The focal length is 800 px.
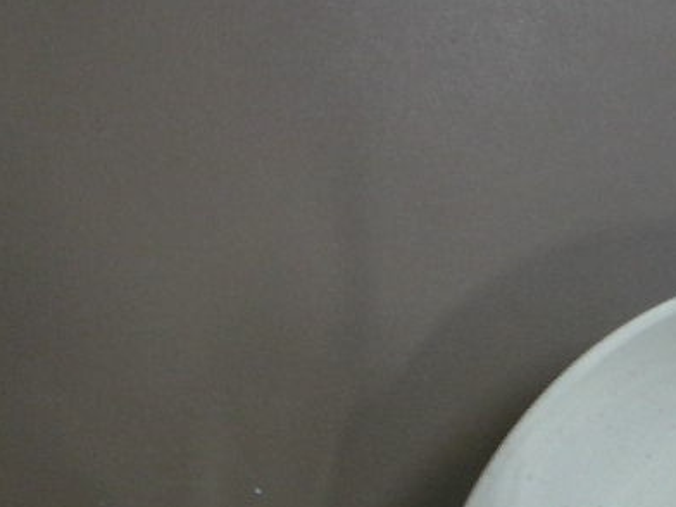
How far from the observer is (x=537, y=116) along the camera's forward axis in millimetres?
201

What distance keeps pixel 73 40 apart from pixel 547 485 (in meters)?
0.143

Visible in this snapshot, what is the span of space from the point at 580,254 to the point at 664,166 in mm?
35

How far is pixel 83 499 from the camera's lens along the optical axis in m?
0.163

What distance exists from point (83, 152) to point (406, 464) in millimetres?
99

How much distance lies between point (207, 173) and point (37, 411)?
6.1 centimetres

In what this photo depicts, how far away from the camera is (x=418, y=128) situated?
19.3cm

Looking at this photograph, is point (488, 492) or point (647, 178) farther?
point (647, 178)

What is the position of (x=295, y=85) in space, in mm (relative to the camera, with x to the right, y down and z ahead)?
(-10, -39, 187)

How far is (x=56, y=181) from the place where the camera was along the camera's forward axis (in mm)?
171

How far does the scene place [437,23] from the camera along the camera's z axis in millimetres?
198

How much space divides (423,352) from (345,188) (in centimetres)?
4.2

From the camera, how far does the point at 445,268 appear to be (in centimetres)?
18.9

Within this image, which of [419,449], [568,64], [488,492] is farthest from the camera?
[568,64]

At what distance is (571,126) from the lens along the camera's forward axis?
0.203 metres

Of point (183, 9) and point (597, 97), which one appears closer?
point (183, 9)

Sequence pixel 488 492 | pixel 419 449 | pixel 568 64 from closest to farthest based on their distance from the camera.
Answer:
pixel 488 492 < pixel 419 449 < pixel 568 64

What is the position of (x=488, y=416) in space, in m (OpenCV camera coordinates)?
(0.035, 0.038, 0.186)

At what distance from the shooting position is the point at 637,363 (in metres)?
0.178

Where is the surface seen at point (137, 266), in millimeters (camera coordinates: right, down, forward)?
(-43, 3, 172)

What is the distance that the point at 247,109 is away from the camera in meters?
0.183

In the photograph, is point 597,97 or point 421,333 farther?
point 597,97

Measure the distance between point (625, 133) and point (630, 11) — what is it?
0.034 m
